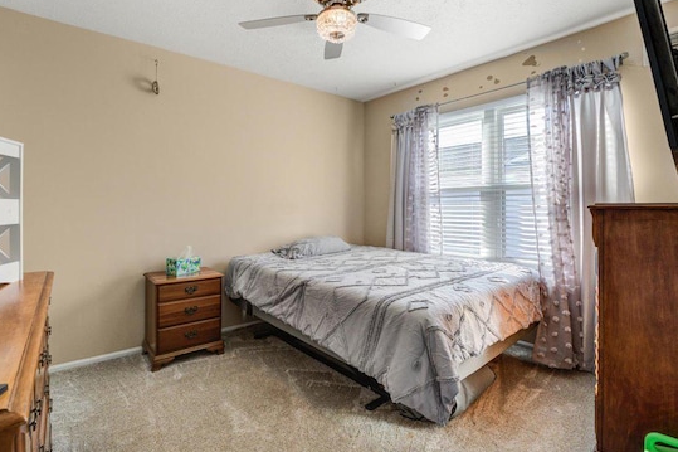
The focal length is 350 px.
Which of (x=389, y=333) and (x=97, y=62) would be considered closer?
(x=389, y=333)

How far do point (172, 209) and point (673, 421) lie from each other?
10.6ft

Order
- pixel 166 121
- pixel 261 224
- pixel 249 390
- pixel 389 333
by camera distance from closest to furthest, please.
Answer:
pixel 389 333 < pixel 249 390 < pixel 166 121 < pixel 261 224

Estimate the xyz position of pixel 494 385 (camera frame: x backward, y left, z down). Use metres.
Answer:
(-2.35, -1.01, 1.04)

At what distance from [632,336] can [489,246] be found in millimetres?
1829

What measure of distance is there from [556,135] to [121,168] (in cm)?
335

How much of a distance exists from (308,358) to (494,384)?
4.30 feet

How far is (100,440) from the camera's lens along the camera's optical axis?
173 centimetres

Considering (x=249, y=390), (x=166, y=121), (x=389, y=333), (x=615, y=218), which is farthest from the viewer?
(x=166, y=121)

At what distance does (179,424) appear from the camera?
1874 mm

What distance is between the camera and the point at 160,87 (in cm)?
285

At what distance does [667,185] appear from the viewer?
2.32 m

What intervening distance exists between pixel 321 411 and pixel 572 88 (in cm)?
281

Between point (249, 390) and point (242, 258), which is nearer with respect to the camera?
point (249, 390)

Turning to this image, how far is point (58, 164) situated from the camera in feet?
7.97

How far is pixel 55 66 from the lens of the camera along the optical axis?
241 cm

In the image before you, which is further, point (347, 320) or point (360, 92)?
point (360, 92)

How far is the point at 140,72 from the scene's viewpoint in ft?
9.04

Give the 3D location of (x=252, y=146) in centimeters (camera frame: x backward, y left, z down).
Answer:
(-343, 87, -78)

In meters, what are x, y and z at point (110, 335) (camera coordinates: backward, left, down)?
(-2.67, 1.78, 0.85)

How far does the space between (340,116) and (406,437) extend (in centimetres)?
337

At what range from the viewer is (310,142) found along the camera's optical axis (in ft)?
12.8

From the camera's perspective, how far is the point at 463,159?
342 centimetres
